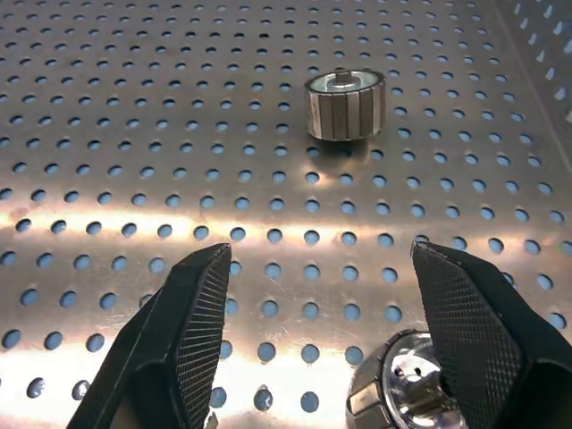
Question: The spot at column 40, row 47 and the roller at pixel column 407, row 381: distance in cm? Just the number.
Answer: 27.6

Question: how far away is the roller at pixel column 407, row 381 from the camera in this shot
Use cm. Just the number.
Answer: 9.9

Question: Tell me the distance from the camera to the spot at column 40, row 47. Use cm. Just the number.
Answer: 22.6

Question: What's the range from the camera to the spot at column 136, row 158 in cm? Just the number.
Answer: 17.8

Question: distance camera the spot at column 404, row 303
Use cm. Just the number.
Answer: 13.9

